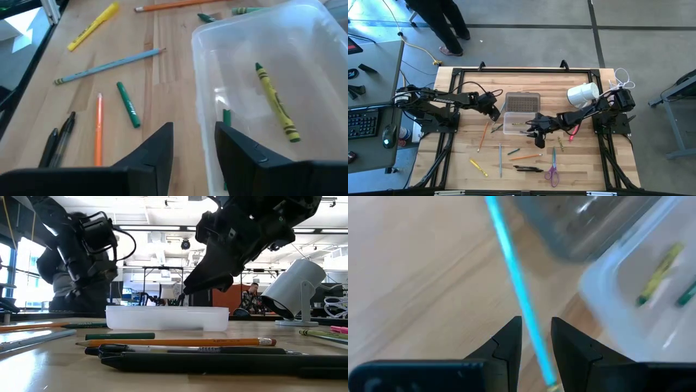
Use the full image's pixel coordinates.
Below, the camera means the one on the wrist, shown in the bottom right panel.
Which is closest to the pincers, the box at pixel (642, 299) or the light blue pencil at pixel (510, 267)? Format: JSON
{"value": "light blue pencil"}
